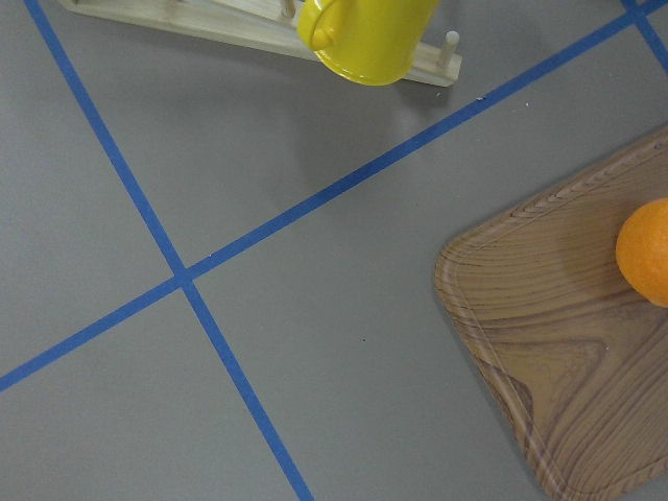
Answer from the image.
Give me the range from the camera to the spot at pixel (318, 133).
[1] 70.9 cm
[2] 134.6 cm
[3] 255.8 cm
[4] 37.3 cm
4
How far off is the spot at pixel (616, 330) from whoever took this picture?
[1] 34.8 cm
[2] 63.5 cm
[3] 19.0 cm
1
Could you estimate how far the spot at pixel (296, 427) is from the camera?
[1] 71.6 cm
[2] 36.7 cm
2
